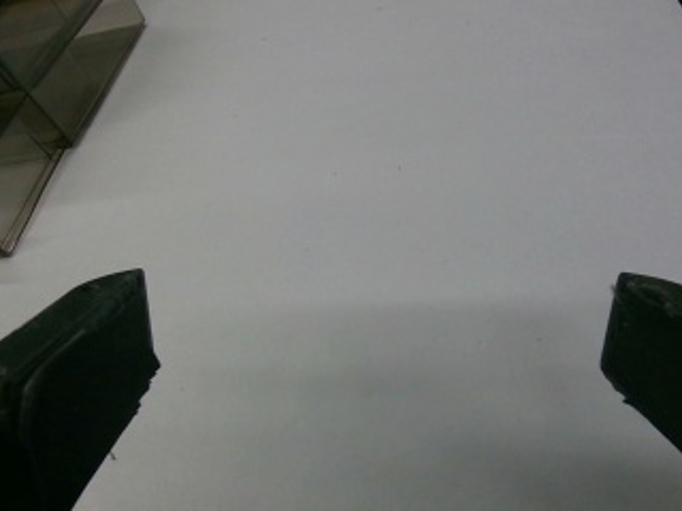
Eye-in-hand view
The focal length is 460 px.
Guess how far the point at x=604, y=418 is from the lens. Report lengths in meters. 0.120 m.
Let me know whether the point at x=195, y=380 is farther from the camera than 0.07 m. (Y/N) Y.
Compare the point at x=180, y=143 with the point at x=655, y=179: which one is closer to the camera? The point at x=655, y=179.
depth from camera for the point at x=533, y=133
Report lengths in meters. 0.182 m.
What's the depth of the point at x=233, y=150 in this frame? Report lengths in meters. 0.221 m.
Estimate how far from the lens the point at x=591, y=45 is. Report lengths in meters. 0.205 m.
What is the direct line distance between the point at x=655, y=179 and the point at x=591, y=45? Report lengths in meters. 0.082 m.
